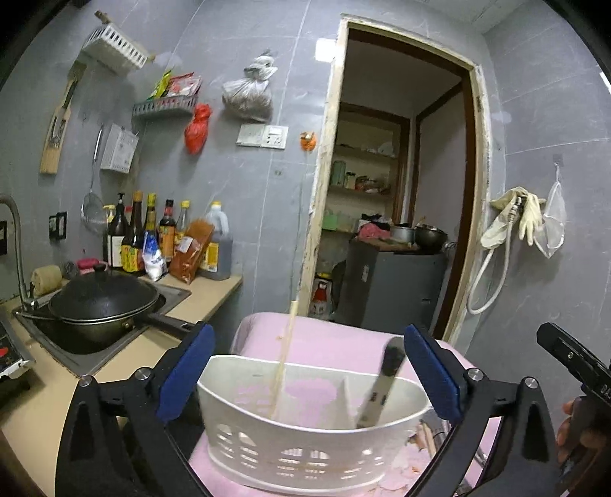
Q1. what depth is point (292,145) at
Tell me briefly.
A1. Point (292,145) is at a depth of 75.0 centimeters.

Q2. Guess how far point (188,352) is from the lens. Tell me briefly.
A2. The range from the camera to point (188,352) is 8.1 centimeters.

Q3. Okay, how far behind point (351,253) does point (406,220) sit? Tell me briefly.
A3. Seen from the camera, point (406,220) lies further off than point (351,253) by about 37.3 centimeters.

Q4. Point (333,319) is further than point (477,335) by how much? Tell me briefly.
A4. Point (333,319) is more remote from the camera than point (477,335) by 99.0 centimeters.

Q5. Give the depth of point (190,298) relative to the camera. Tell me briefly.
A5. The distance between the lens and point (190,298) is 55.3 centimeters.

